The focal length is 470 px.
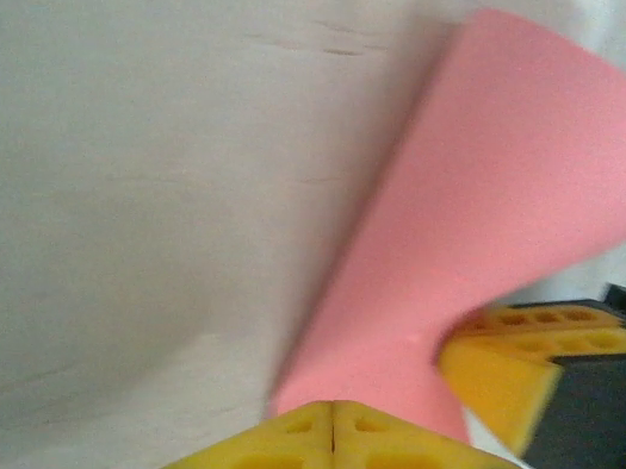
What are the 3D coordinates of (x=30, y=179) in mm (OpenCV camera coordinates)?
(-42, -8, 70)

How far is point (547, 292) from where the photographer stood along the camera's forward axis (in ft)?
0.733

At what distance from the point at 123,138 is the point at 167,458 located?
0.071m

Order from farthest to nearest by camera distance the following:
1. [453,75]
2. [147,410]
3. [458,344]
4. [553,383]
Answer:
[458,344] → [553,383] → [453,75] → [147,410]

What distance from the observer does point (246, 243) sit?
3.88 inches

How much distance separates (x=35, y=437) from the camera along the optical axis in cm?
8.2

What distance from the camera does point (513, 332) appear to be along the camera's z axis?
0.529 feet

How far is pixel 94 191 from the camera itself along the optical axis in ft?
0.250

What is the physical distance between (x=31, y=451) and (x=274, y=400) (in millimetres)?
55

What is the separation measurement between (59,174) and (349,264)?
0.071 meters

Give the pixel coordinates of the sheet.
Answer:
(514, 164)

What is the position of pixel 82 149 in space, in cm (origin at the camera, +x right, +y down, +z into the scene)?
(-3.5, -1.3, 7.3)

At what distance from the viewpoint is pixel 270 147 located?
9.5 cm

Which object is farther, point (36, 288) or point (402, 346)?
point (402, 346)

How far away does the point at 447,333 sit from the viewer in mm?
167

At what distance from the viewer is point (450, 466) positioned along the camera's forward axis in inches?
2.50

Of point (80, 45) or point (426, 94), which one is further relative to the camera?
point (426, 94)

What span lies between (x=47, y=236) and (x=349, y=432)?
0.186ft
